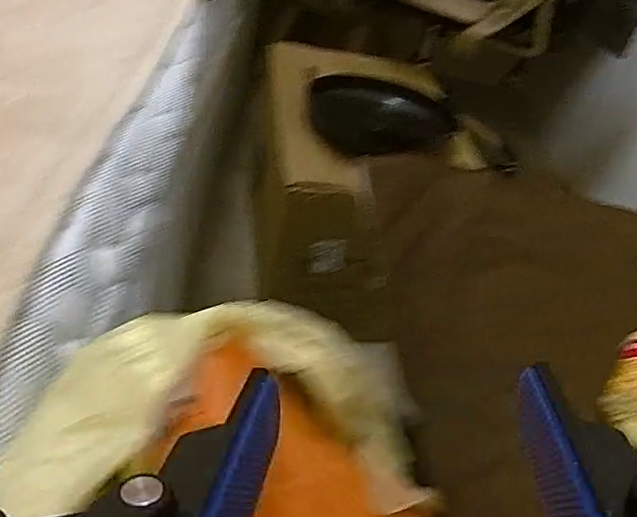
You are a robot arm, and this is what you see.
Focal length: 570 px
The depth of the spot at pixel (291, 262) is 818 millimetres.
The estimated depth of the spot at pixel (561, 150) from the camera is 1554 millimetres.
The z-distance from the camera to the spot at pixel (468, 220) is 396 millimetres.
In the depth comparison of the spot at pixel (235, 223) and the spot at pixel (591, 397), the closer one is the spot at pixel (591, 397).
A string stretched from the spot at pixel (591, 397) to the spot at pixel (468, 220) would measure 155 millimetres.
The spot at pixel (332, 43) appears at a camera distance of 1468 millimetres.
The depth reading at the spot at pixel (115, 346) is 245 millimetres.
